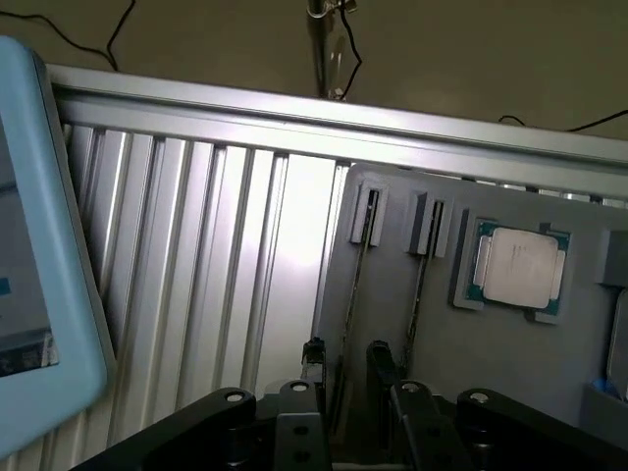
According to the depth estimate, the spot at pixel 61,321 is 203 millimeters from the camera.
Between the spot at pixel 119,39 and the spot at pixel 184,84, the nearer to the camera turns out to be the spot at pixel 184,84.
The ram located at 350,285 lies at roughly 233 millimeters from the camera.
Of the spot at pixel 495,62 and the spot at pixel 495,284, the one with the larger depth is the spot at pixel 495,62.
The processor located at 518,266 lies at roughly 216 millimeters from the camera.
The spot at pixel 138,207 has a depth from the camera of 242 millimeters.
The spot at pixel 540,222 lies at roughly 226 millimeters from the camera.
